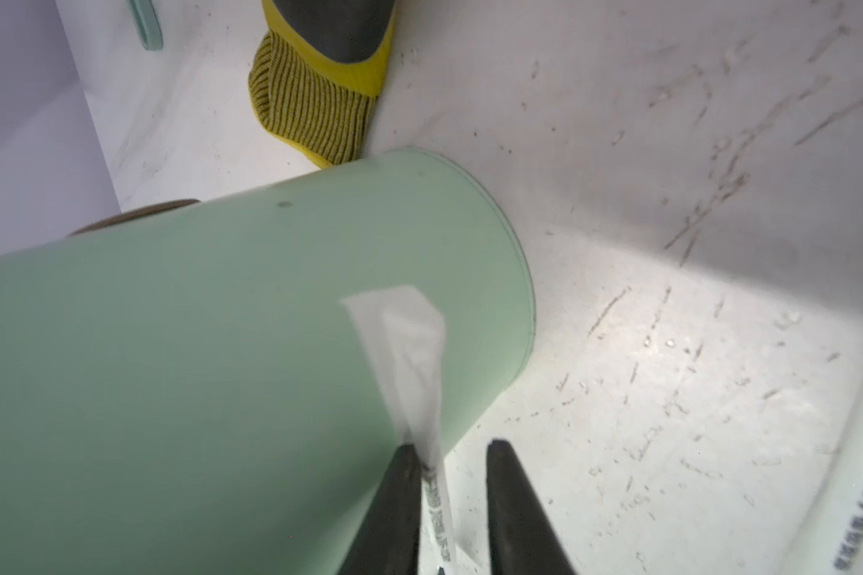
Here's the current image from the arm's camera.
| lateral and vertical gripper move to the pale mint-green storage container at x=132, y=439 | Left 5.5 cm / up 2.6 cm. |
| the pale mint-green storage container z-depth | 7.2 cm. |
